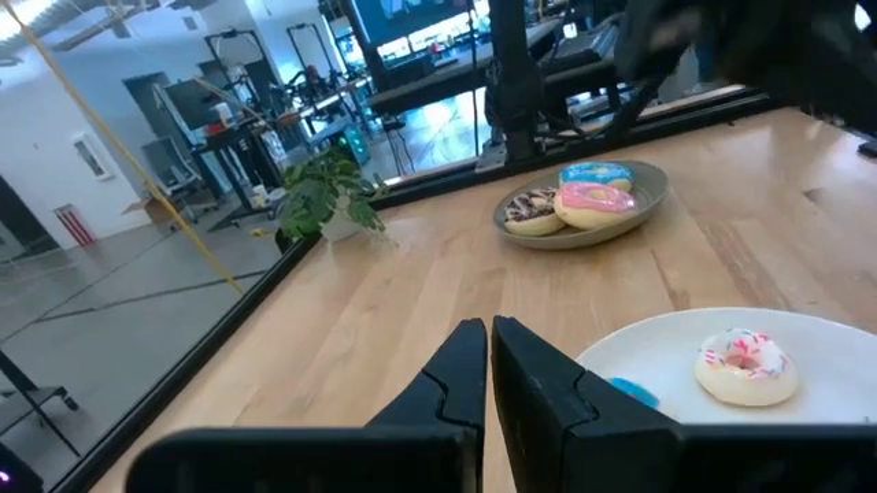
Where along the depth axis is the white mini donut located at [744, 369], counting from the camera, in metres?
0.253 m
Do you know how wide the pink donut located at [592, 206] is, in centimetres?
7.9 cm
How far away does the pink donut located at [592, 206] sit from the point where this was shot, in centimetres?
43.6 cm
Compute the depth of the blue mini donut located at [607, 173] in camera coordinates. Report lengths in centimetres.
49.5 cm
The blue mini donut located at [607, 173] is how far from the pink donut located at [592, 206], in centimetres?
8.2 cm
